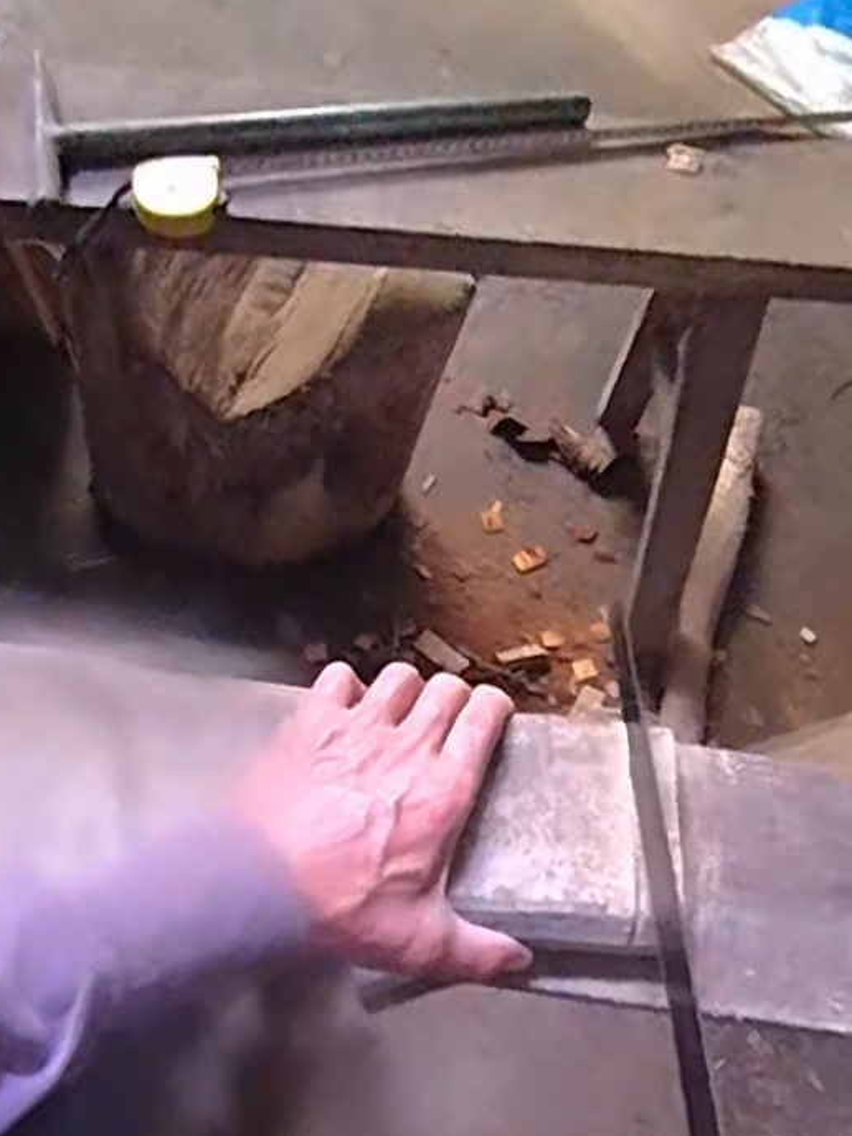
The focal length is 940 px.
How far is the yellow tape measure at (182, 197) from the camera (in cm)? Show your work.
Edge pixels: (131, 196), (224, 196)
True span ≈ 6.4 cm
Apparent span = 224 - 131 = 93 px
Distance = focal length × true span / apparent span = 940 × 6.4 / 93 = 64.7 cm
